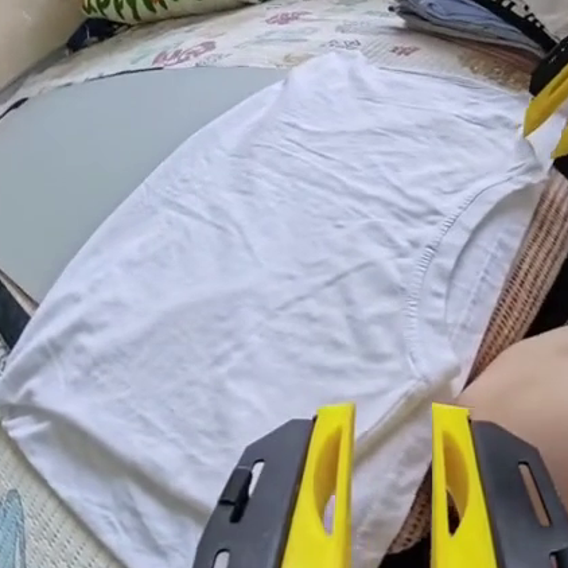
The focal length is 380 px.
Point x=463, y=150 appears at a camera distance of 54.9 cm.
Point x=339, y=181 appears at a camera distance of 54.3 cm.
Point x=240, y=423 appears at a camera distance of 35.3 cm.
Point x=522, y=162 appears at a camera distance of 51.3 cm.
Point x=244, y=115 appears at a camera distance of 72.4 cm.
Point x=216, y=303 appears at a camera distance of 45.1 cm.
